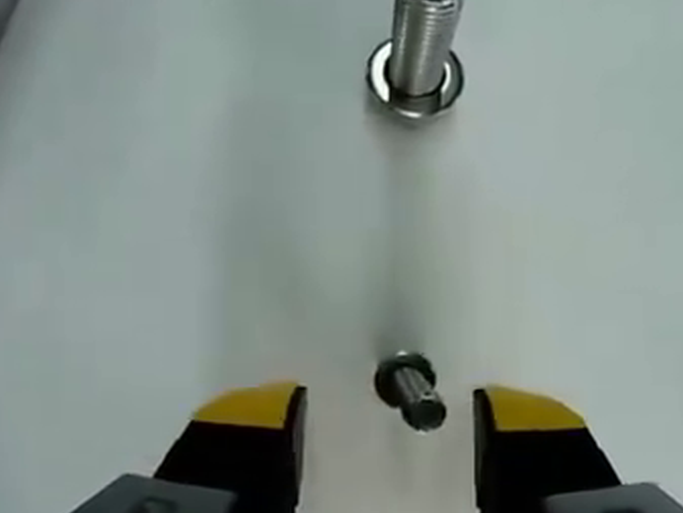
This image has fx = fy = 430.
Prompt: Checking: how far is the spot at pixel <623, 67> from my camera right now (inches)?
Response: Around 6 in.

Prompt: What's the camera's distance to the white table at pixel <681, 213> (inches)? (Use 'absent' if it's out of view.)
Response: Around 6 in.

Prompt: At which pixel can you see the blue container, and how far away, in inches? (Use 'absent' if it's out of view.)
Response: absent

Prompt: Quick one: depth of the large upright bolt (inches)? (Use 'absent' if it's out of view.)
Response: Around 4 in.

